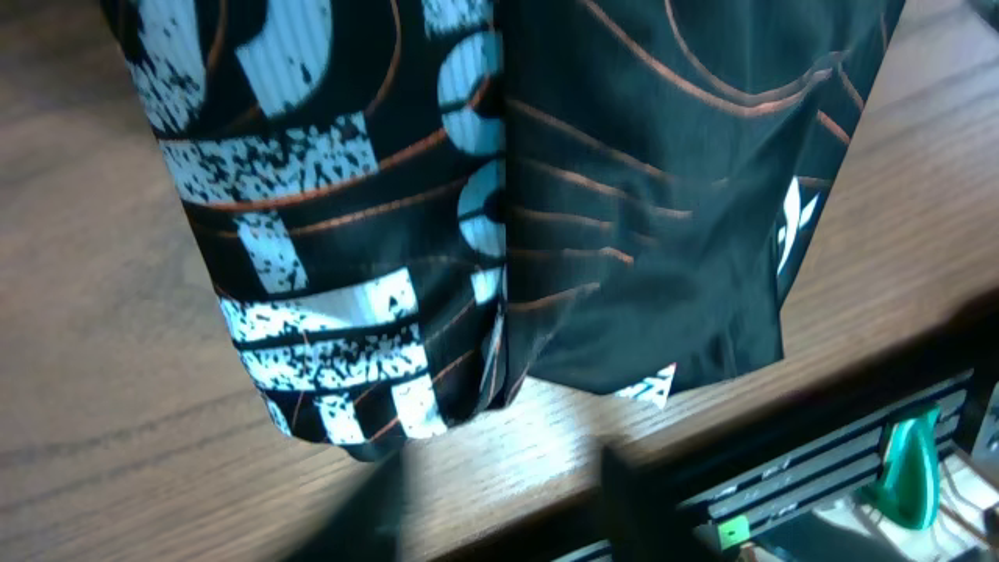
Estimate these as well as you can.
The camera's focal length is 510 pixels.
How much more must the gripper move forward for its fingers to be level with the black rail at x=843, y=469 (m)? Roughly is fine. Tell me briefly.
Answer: It's 0.10 m.
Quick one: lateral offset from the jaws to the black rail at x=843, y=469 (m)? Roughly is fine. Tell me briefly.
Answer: Should be 0.16 m to the right.
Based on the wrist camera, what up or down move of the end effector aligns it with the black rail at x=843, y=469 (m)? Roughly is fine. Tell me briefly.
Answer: About 0.11 m down.
